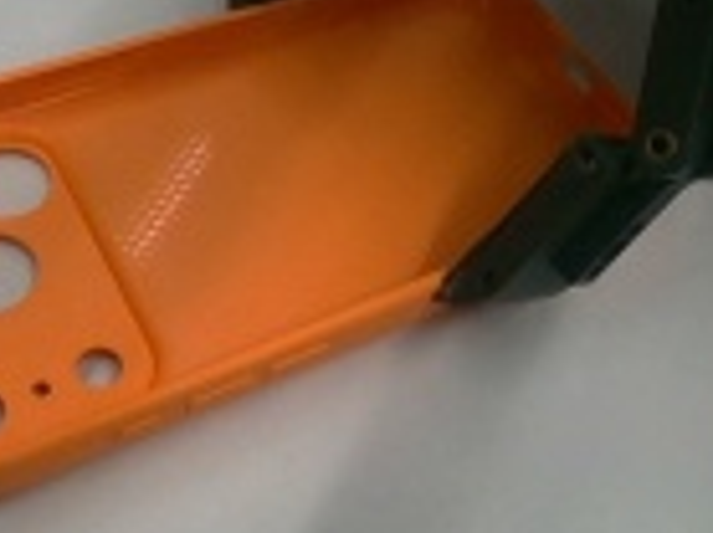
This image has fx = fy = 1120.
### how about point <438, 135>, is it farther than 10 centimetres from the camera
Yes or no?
yes

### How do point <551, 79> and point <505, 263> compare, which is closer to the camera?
Pretty sure it's point <505, 263>.

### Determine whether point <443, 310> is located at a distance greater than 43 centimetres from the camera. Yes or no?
no

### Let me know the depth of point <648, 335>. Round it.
Around 22 centimetres.

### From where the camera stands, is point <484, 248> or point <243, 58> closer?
It looks like point <484, 248> is nearer.

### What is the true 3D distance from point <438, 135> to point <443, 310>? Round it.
roughly 4 centimetres

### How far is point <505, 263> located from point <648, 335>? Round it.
It's about 4 centimetres.

